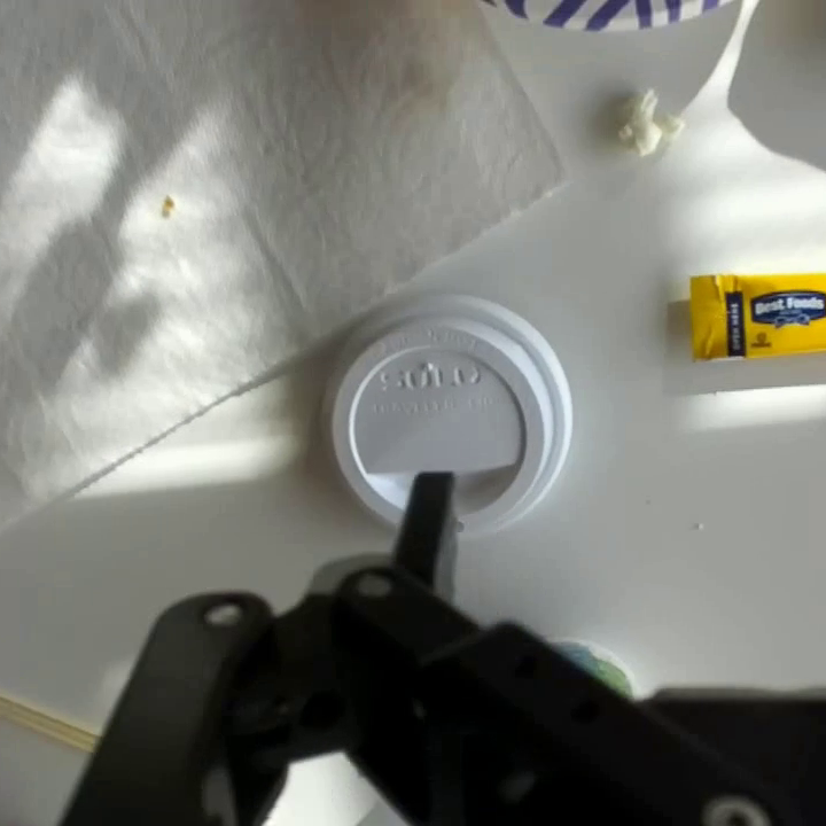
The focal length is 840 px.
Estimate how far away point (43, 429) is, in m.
0.326
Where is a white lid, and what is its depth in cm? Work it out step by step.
Position in the image: (451, 391)
Edges: (328, 395), (570, 429)
Size in the image = √((570 - 328)² + (429 - 395)²) = 244 px
Physical size ≈ 8.5 cm
Depth = focal length · physical size / size in the image = 840 · 8.5 / 244 = 29.3 cm
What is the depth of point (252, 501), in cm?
32.6
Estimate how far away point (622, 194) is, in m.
0.283
